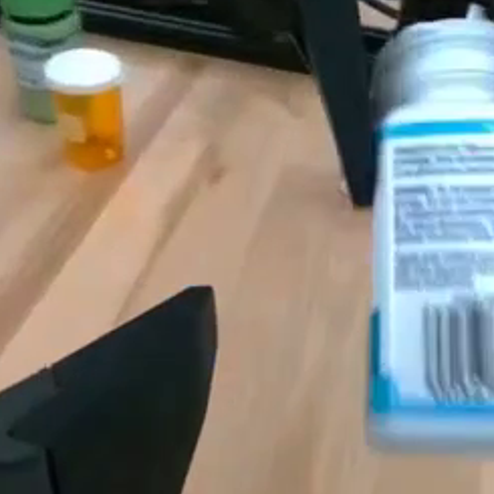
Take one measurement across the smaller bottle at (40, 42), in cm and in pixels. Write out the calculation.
Physical size ≈ 4.4 cm
Opposite edges: (11, 49), (80, 34)
Apparent size = √((80 − 11)² + (49 − 34)²) = 71 px
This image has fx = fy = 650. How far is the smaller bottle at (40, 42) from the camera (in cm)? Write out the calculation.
Distance from the camera = focal length × physical size ÷ apparent size = 650 × 4.4 ÷ 71 = 40.3 cm
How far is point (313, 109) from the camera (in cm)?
50.7
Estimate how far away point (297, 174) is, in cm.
44.4
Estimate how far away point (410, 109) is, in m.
0.12
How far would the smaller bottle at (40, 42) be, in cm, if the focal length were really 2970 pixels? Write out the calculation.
Distance from the camera = focal length × physical size ÷ apparent size = 2970 × 4.4 ÷ 71 = 184.1 cm
